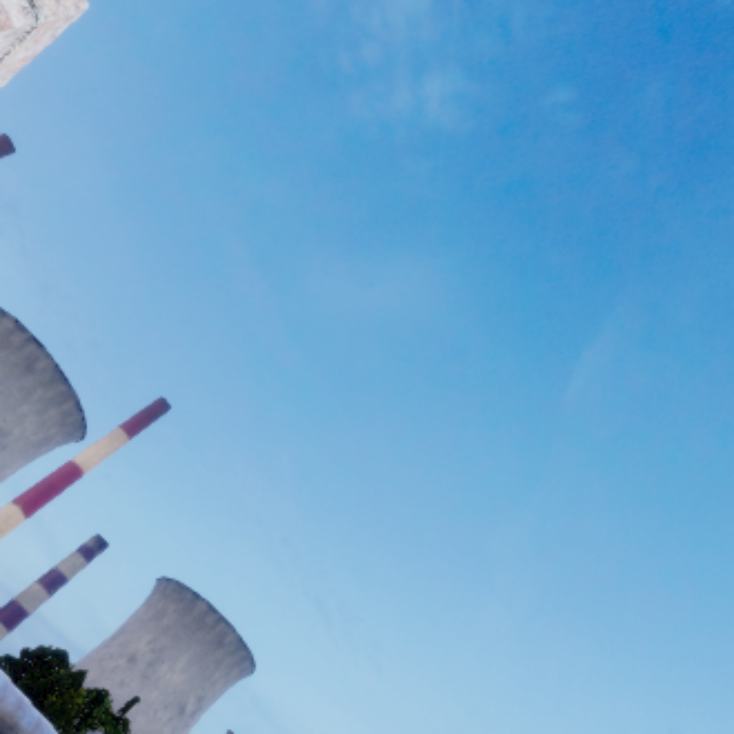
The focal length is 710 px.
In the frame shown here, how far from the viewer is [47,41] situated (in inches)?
509

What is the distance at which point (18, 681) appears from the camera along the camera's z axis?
84.3ft

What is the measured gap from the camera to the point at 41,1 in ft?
37.8

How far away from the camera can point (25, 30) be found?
1160 cm

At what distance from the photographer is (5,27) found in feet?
36.5

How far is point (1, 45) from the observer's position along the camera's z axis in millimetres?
11801

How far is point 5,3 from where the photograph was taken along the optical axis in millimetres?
11148
